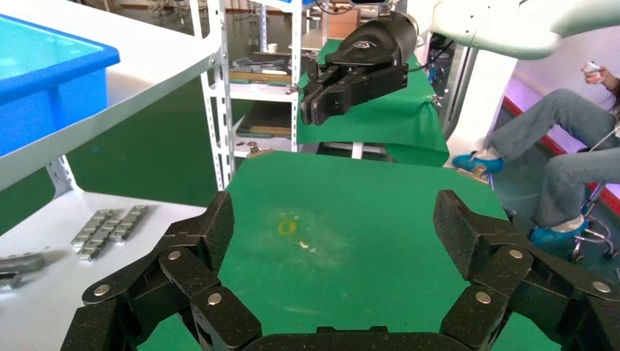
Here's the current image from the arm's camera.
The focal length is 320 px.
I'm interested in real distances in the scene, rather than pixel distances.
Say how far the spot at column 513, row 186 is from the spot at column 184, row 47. About 236.4 cm
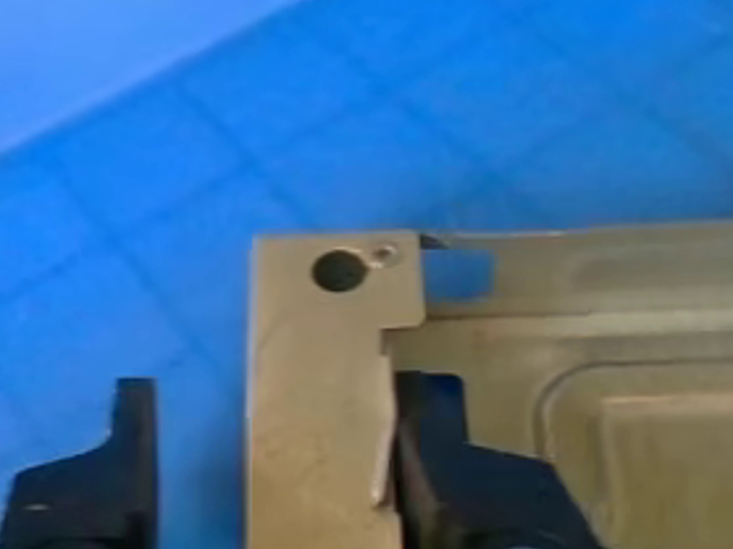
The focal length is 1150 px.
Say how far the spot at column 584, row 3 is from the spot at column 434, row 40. About 3.8 cm
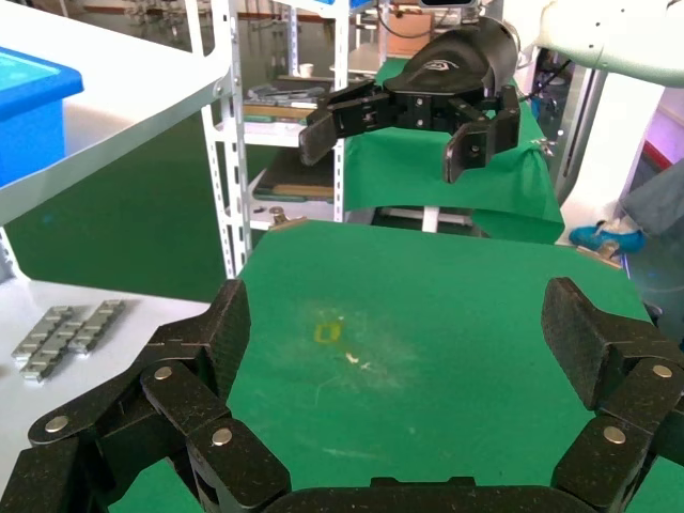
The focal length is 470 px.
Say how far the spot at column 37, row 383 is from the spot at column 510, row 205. About 120.2 cm
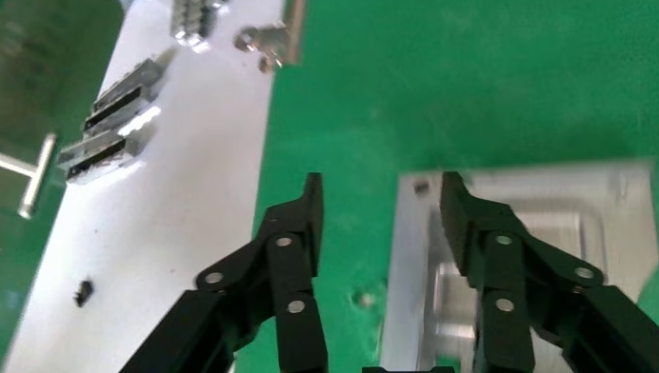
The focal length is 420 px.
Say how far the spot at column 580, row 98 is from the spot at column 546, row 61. About 3.1 cm
